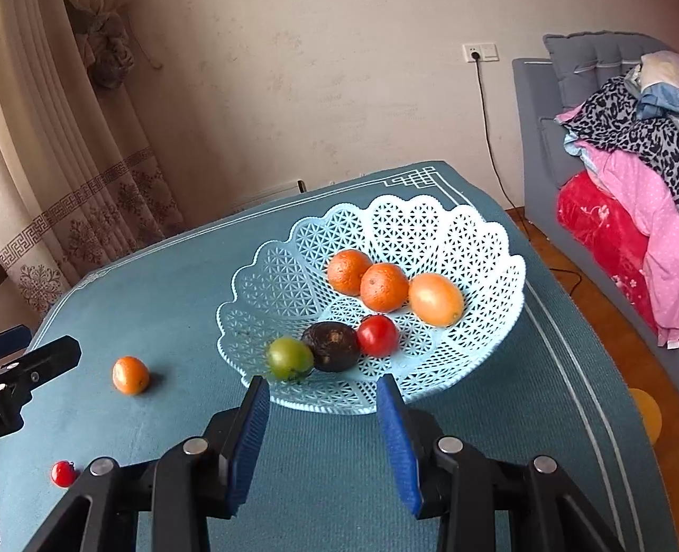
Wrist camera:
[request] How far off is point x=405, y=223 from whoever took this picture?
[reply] about 11.5 in
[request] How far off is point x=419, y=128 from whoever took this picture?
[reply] about 52.3 in
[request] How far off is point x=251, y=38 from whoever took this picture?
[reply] about 41.2 in
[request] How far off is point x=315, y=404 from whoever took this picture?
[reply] about 5.9 in
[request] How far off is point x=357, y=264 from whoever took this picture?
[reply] about 10.5 in
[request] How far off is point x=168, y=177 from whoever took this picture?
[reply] about 52.5 in
